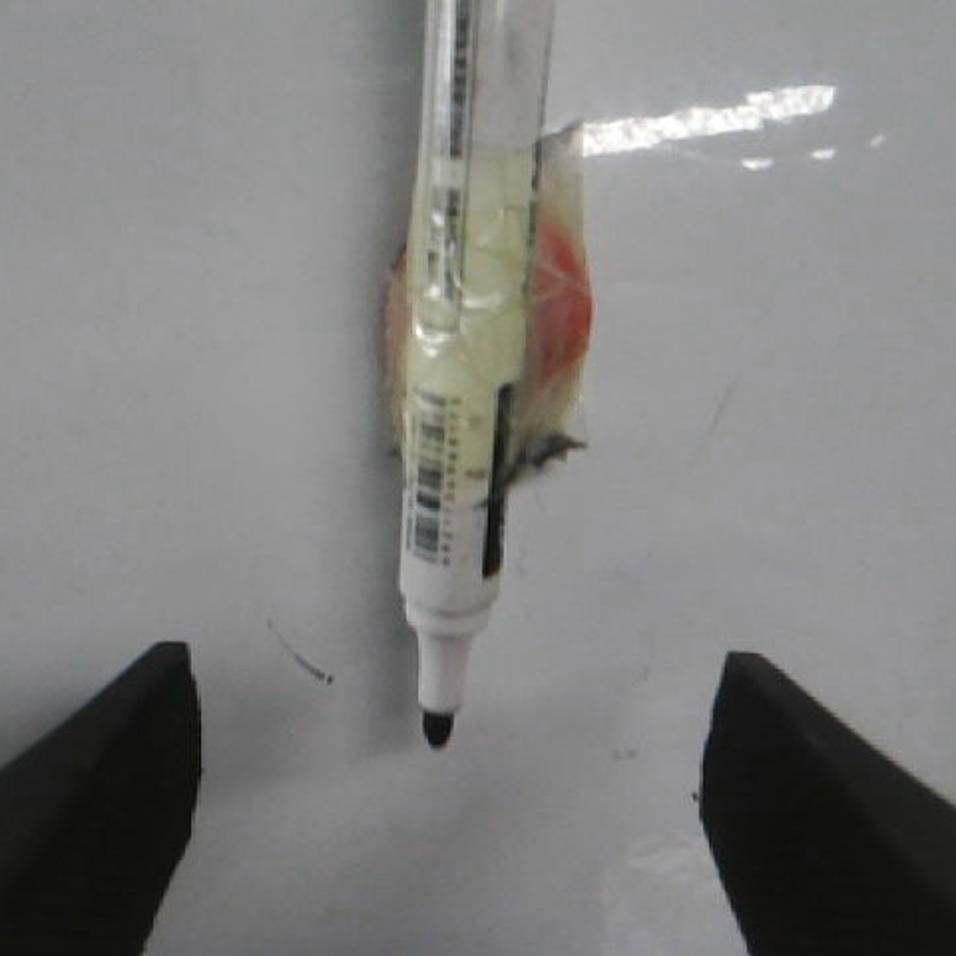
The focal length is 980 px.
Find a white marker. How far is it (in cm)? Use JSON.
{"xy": [471, 238], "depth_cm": 12.1}
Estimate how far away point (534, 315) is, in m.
0.130
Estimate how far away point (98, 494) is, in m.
0.153
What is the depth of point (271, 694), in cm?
16.4
